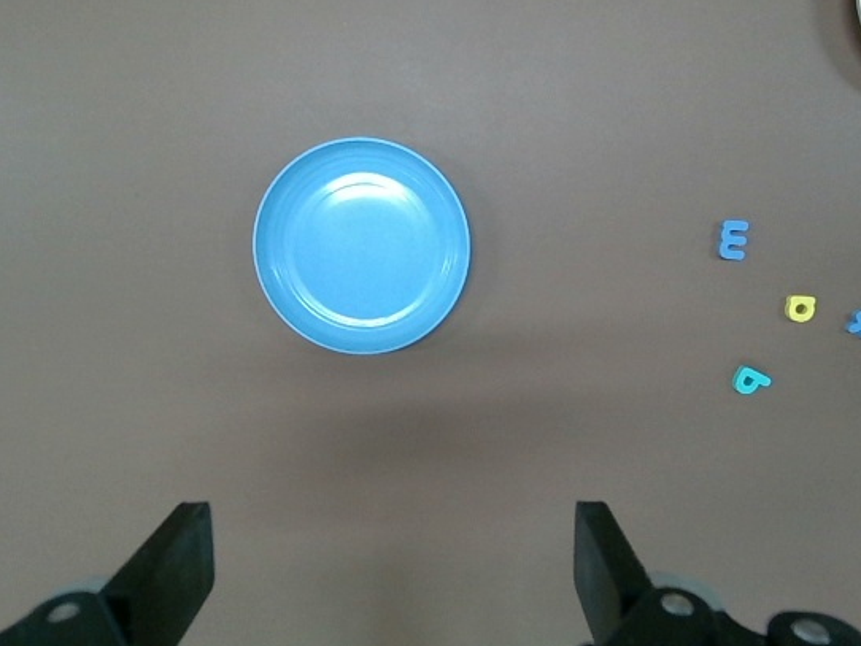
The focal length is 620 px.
[INFO] fingers-to-blue plate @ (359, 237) vertical offset, tool frame: 6.9 centimeters up.
[INFO] the blue plate lateral side relative to the gripper: Left.
[INFO] the blue plate distance along gripper axis: 42.0 centimeters.
